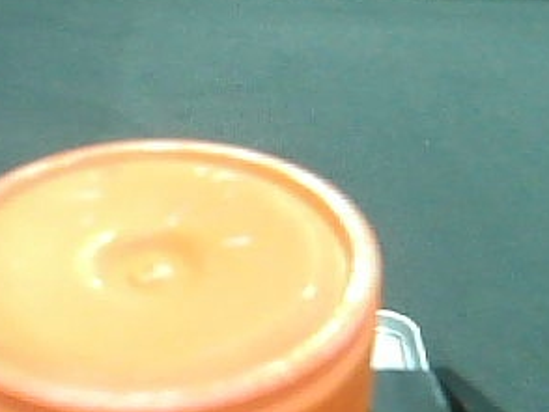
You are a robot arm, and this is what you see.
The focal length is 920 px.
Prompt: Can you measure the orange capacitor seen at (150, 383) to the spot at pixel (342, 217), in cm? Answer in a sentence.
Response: Going straight from the orange capacitor seen at (150, 383) to the spot at pixel (342, 217) covers 2.9 cm.

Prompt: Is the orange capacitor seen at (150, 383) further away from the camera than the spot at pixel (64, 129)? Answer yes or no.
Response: no

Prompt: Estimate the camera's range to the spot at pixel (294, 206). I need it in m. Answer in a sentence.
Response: The distance between the lens and the spot at pixel (294, 206) is 0.096 m.

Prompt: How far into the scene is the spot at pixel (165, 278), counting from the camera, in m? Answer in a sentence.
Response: The distance between the lens and the spot at pixel (165, 278) is 0.086 m.

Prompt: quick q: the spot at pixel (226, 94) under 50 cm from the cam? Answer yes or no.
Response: no

